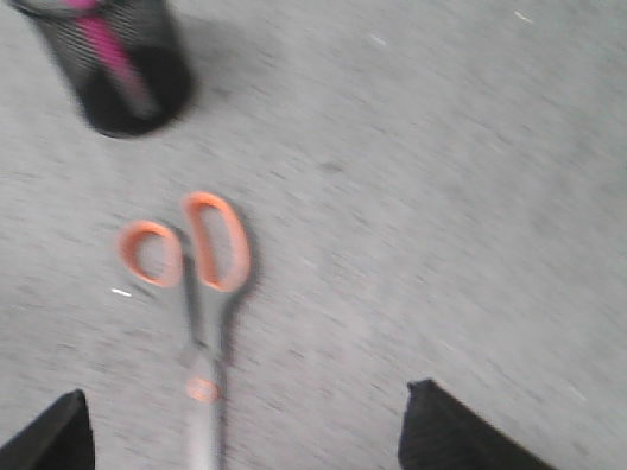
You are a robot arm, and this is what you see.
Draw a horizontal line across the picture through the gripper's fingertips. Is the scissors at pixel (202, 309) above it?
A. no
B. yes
B. yes

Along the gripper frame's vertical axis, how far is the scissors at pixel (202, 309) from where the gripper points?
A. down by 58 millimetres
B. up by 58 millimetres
A. down by 58 millimetres

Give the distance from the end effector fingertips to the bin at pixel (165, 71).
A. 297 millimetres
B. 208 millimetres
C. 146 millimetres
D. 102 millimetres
A. 297 millimetres

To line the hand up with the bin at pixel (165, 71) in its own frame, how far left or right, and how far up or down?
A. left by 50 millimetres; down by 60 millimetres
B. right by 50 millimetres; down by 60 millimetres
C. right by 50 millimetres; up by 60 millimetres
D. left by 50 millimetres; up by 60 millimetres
D. left by 50 millimetres; up by 60 millimetres

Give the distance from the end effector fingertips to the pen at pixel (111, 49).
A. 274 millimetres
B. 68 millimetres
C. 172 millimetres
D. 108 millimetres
A. 274 millimetres

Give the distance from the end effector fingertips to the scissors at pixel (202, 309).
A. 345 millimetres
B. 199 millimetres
B. 199 millimetres

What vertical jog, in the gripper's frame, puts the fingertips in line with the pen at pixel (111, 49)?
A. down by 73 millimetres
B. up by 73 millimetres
B. up by 73 millimetres

